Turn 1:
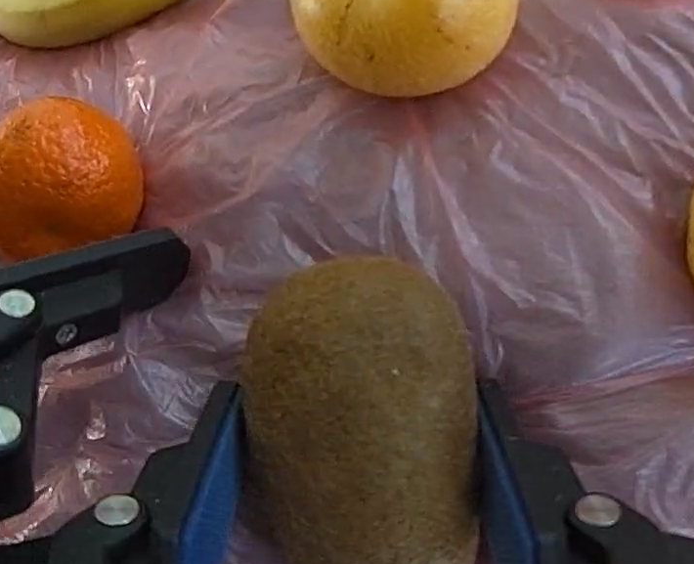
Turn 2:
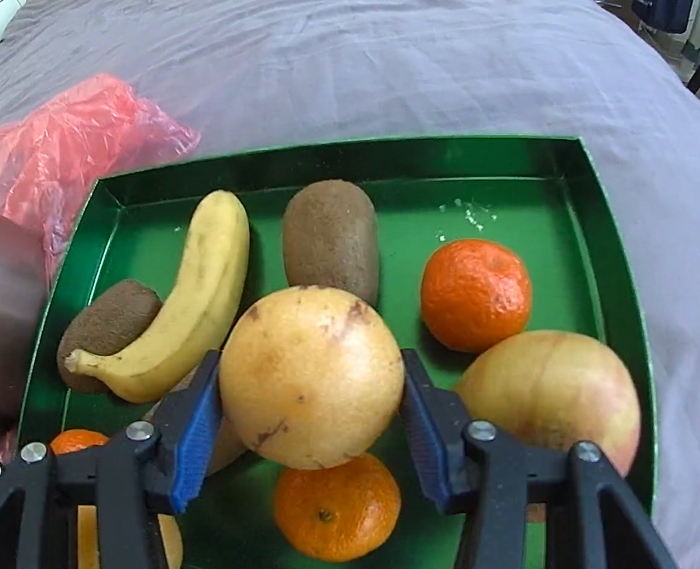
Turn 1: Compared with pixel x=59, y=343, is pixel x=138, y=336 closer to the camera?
No.
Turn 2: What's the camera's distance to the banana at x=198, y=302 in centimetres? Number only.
15.8
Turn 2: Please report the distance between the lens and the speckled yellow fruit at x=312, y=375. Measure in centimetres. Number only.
8.9
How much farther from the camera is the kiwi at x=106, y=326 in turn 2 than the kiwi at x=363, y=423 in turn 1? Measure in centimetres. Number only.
6.0
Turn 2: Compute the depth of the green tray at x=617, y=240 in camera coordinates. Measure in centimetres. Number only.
14.2
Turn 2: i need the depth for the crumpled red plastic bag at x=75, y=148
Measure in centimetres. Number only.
19.8
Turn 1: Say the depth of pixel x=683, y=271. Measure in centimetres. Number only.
11.3
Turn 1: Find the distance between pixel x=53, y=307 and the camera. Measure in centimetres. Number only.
10.6
